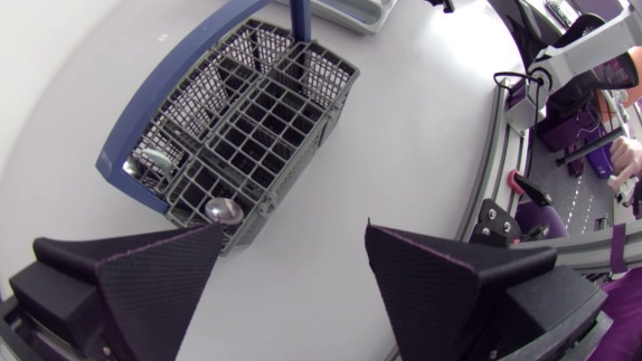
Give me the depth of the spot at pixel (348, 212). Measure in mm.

325 millimeters.

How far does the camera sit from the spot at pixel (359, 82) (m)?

0.373 meters.

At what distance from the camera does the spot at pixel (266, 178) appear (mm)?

216 millimeters.

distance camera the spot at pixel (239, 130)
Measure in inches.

8.3 inches.

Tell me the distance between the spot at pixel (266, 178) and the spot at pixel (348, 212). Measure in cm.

14.4 centimeters.

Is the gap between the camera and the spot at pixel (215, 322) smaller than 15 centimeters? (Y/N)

N.

